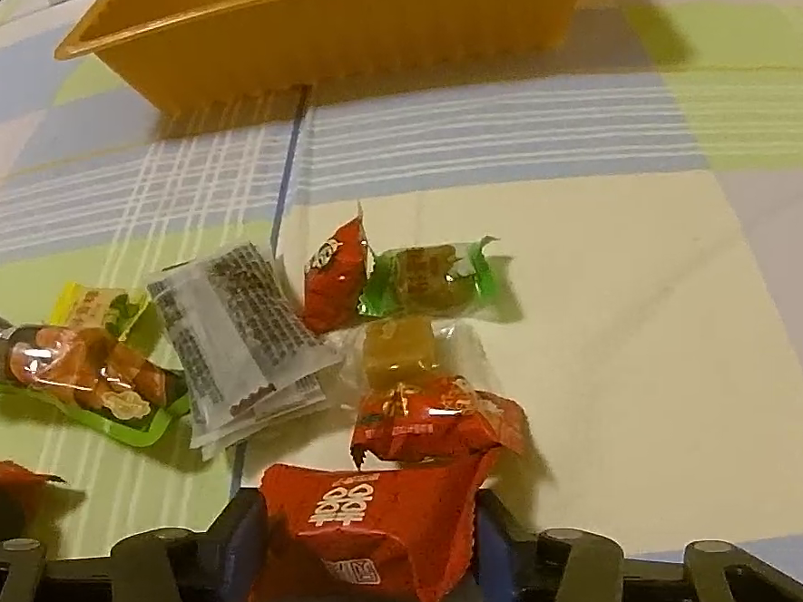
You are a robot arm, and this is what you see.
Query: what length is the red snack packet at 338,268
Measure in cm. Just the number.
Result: 3.1
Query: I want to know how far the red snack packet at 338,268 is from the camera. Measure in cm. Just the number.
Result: 20.7
